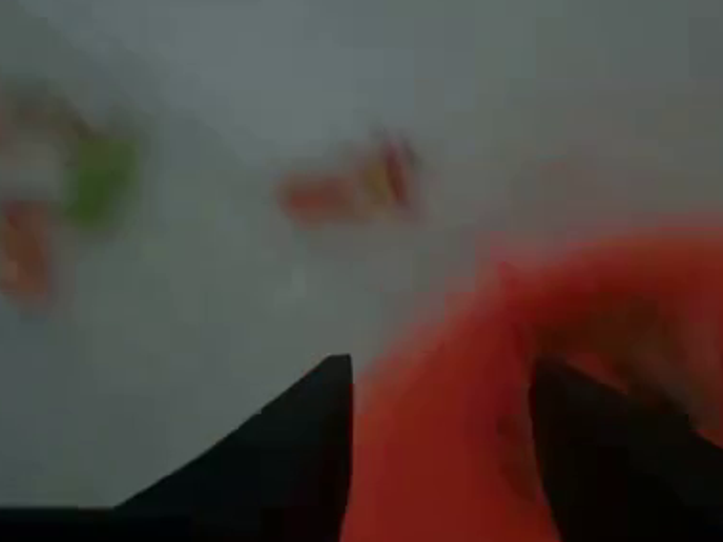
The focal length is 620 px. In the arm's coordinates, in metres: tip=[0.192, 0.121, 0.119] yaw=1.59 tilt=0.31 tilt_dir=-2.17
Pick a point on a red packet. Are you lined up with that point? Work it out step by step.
Red packet: pixel (21, 214)
Spot straight below the gripper: (503, 265)
Error right in the picture: about -0.207 m
Error up in the picture: about 0.013 m
Picture right, in the arm's axes = (cos(yaw), sin(yaw)) = (cos(1.59), sin(1.59)) = (-0.019, 1.000)
Picture up, in the arm's axes = (-sin(yaw), cos(yaw)) = (-1.000, -0.019)
Move = error right * picture right + error up * picture up = -0.207 * (-0.019, 1.000) + 0.013 * (-1.000, -0.019) = (-0.009, -0.207) m
New position = tip + move = (0.192, 0.121) + (-0.009, -0.207) = (0.183, -0.086) m
Length of the move = sqrt((-0.009)^2 + (-0.207)^2) = 0.207 m
Lined up (within 0.02 m)? 0.207 >= 0.02, so no
